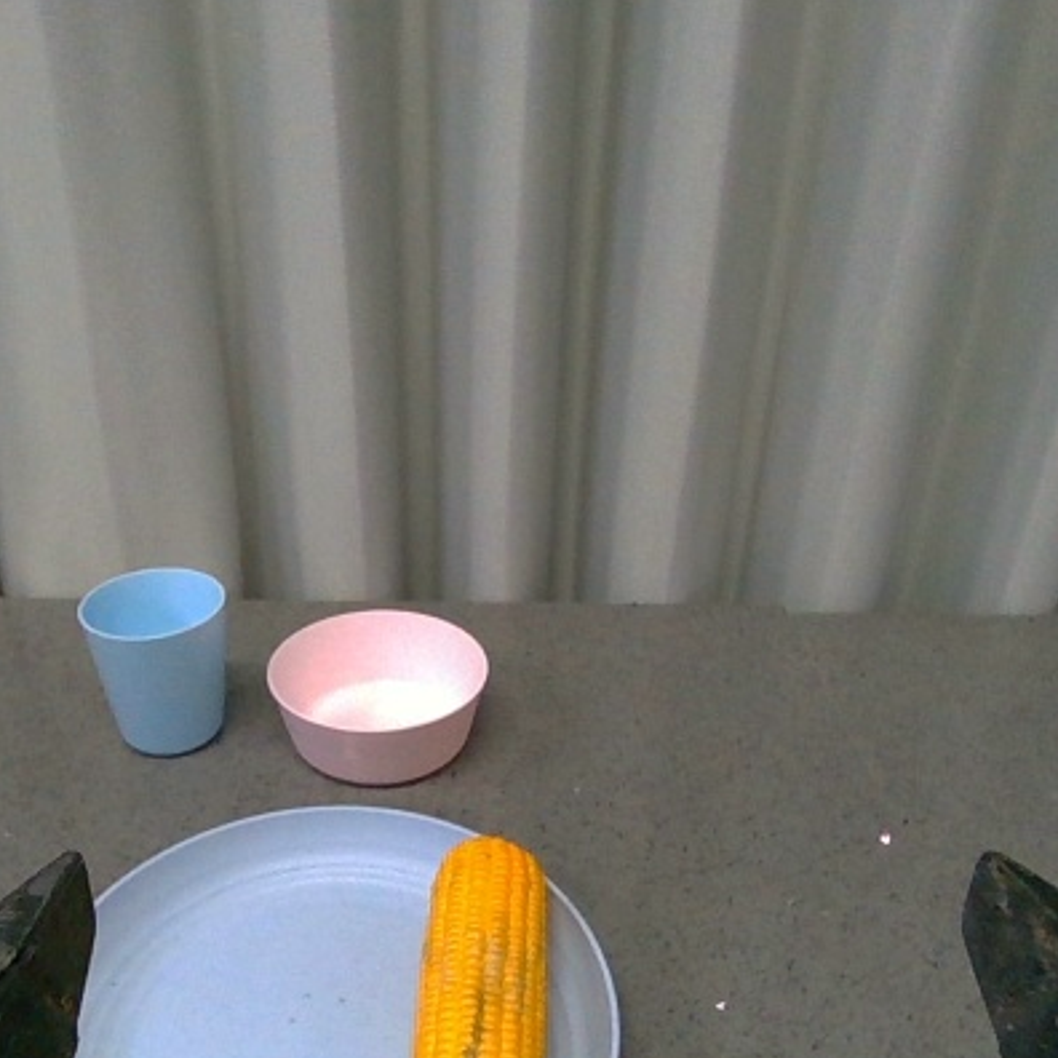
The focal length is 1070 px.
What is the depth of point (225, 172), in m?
0.63
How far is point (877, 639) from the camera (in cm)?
70.6
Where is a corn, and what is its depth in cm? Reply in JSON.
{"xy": [474, 1032], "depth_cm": 36.9}
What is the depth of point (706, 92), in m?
0.58
